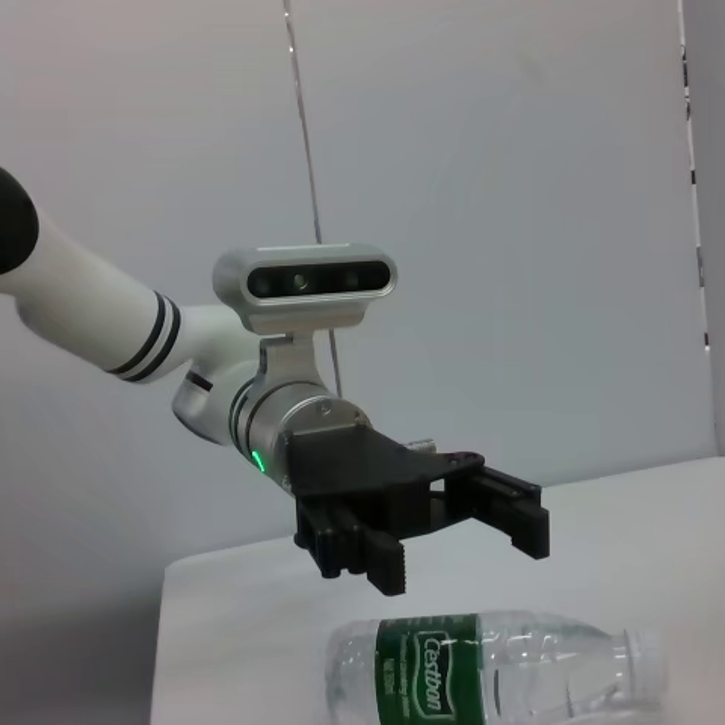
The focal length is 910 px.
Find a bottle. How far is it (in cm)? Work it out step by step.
Position in the image: (491, 668)
Endpoints: (327, 668), (665, 668)
Apparent size = 665 - 327 = 338 px
Actual size ≈ 18.7 cm
Depth = focal length · actual size / apparent size = 910 · 18.7 / 338 = 50.3 cm
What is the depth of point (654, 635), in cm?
51.5
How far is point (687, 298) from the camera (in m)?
0.989
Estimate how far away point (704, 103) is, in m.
0.938
